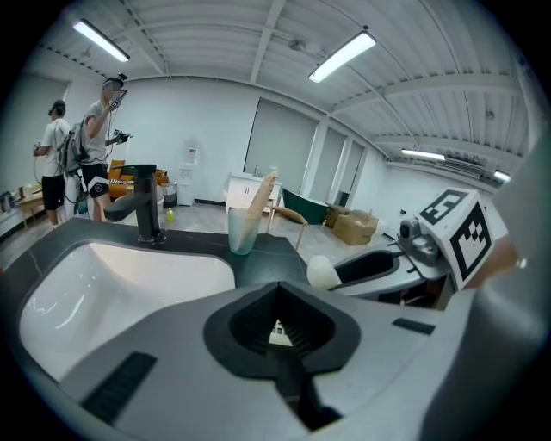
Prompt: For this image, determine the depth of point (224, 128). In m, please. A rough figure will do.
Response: Roughly 2.1 m

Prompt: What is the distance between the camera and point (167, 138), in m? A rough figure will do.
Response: Roughly 1.8 m

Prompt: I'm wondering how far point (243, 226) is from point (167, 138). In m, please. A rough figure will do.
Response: Roughly 3.0 m

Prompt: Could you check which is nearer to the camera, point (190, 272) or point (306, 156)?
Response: Point (190, 272)

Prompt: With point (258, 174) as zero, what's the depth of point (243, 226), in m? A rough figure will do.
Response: Roughly -2.4 m

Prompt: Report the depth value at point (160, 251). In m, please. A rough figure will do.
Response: Roughly 0.2 m

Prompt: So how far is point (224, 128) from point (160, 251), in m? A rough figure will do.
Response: Roughly 2.8 m

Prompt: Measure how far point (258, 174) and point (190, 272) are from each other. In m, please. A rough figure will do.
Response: Roughly 2.7 m

